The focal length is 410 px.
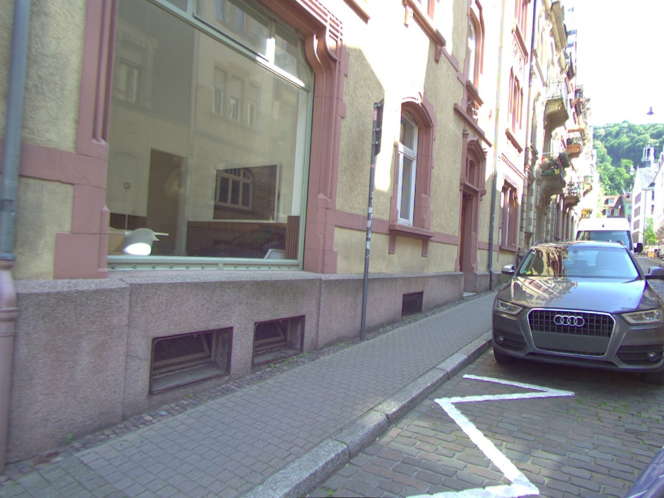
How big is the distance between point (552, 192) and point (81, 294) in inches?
878

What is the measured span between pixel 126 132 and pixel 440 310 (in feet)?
22.3

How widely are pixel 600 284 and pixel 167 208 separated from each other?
370 inches

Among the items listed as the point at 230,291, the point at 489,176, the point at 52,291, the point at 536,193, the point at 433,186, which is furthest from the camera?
the point at 536,193

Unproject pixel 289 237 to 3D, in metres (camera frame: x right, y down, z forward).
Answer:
(-0.57, -0.15, 5.55)

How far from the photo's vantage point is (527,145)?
14961 millimetres

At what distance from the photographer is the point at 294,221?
5515 mm

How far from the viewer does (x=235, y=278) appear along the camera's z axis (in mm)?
3941

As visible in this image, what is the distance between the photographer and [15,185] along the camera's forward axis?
2528 millimetres

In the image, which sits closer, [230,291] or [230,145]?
[230,291]

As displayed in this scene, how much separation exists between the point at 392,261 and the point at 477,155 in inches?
219

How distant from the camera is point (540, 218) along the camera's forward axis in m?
20.6

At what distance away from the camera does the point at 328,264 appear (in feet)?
17.5

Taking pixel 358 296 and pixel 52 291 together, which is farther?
pixel 358 296

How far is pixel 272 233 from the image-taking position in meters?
7.06

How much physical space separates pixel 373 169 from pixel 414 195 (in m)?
2.67

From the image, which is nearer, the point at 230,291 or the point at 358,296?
the point at 230,291

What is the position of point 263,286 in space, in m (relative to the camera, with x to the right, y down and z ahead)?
(-0.70, 0.36, 4.26)

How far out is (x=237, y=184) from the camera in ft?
26.2

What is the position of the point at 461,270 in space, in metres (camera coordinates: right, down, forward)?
(3.47, 0.56, 10.91)

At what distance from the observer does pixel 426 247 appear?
8071 mm

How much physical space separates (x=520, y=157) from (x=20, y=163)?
15.5 meters

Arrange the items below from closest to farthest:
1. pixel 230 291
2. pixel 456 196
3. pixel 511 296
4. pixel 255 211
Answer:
pixel 230 291 < pixel 511 296 < pixel 255 211 < pixel 456 196
